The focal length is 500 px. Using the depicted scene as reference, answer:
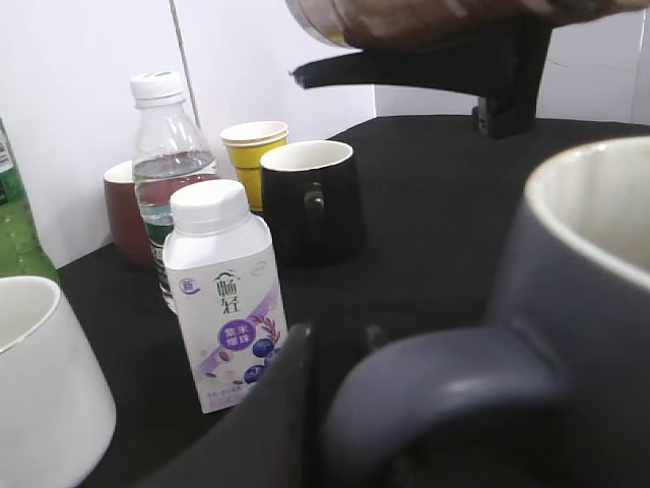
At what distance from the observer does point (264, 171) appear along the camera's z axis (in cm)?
40.3

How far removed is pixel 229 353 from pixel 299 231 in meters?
0.149

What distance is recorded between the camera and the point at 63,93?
45.0 cm

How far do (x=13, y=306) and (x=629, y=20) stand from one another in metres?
0.750

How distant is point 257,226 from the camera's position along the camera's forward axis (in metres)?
0.266

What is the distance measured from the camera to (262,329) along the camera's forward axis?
264 mm

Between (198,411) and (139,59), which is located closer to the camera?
(198,411)

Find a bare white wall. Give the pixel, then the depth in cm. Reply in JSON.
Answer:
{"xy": [81, 60], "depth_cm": 45.9}

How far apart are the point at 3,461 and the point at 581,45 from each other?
781mm

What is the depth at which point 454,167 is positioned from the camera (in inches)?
23.08

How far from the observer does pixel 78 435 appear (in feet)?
0.790

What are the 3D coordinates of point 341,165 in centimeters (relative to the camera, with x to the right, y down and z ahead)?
(1.3, -5.0, 40.1)

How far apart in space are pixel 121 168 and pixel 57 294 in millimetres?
228

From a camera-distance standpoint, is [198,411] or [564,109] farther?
[564,109]

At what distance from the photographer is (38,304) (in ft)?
0.857

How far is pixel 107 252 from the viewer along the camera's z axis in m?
0.475

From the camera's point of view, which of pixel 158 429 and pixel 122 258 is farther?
pixel 122 258

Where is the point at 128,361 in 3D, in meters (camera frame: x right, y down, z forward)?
(-0.126, 0.086, 0.321)
